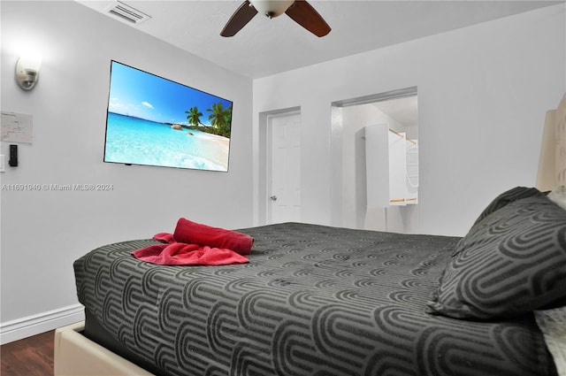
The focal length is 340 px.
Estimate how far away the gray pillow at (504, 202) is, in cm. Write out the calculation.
Edges: (473, 224), (544, 193)
Actual size ≈ 33.7 cm
Size in the image = √((544 − 473)² + (224 − 193)²) = 77 px
Depth = focal length × actual size / size in the image = 340 × 33.7 / 77 = 148.8 cm
